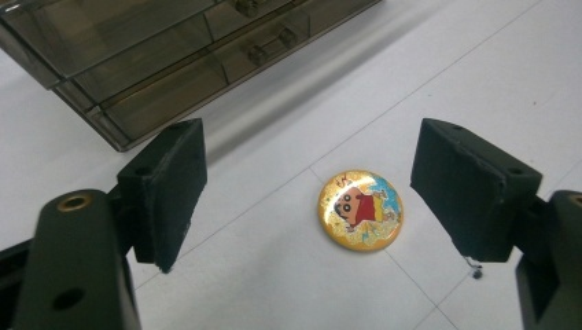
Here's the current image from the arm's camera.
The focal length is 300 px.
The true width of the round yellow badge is 43 mm.
